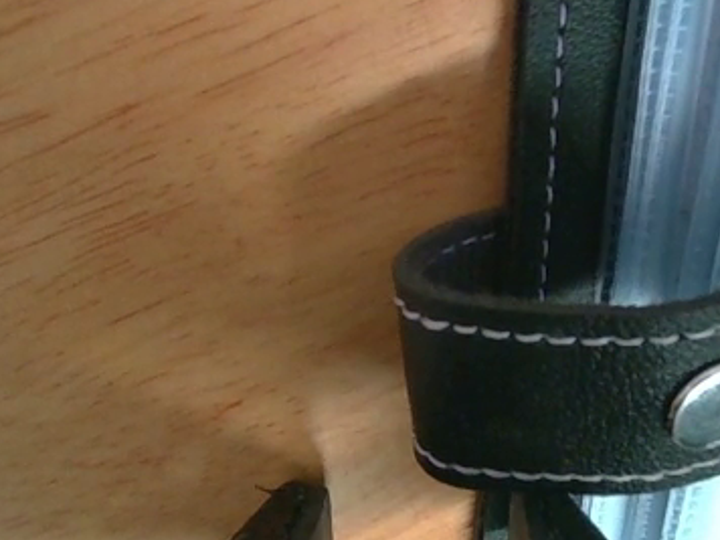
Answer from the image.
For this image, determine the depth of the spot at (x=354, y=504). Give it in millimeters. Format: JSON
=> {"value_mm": 99}
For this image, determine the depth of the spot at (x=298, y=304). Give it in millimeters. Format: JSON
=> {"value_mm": 85}
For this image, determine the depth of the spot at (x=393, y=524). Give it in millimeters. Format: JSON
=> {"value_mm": 102}
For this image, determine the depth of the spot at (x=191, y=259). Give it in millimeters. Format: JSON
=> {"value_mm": 80}
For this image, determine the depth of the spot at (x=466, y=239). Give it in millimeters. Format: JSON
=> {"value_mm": 81}
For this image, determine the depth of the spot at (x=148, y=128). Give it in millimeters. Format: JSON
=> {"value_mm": 73}
